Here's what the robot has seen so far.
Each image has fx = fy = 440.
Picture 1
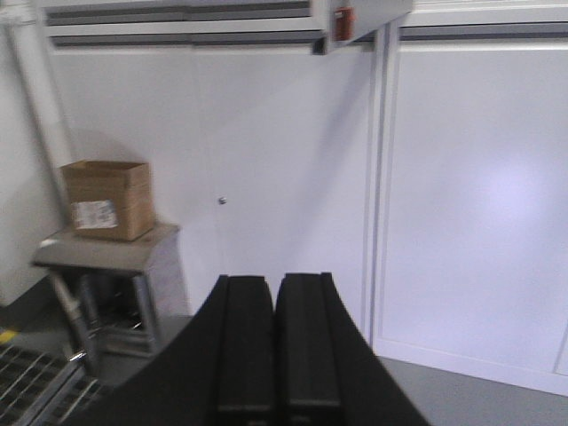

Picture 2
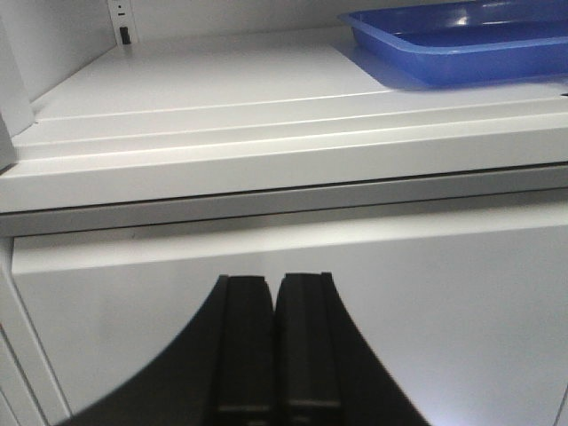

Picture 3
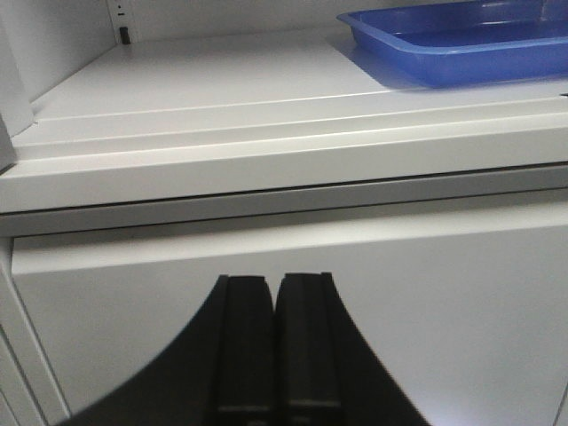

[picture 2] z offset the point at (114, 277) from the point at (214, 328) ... 0.218 m.
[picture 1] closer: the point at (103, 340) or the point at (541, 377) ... The point at (541, 377).
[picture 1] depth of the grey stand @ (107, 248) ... 1.324 m.
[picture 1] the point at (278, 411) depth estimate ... 0.074 m.
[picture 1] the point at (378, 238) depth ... 1.160 m.
